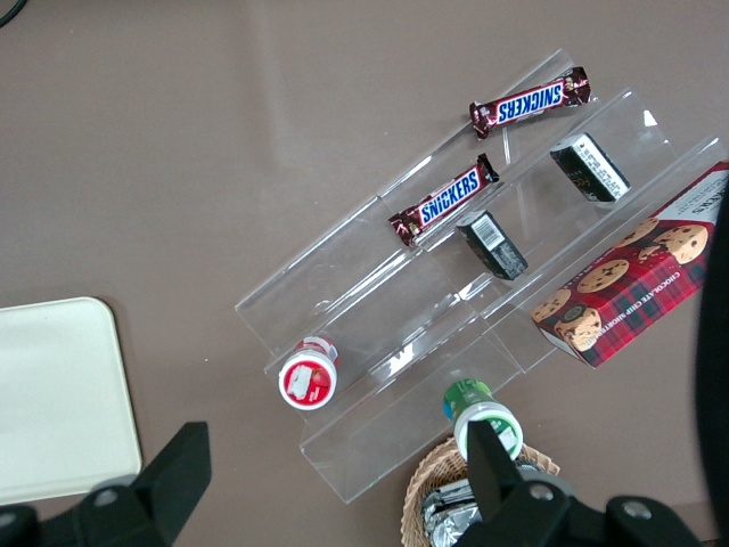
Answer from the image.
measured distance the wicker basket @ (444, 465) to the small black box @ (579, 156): 419 mm
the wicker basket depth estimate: 603 mm
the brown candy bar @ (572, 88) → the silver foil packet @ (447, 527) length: 531 mm
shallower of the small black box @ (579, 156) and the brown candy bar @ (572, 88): The small black box
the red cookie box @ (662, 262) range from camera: 375 mm
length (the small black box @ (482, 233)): 76 mm
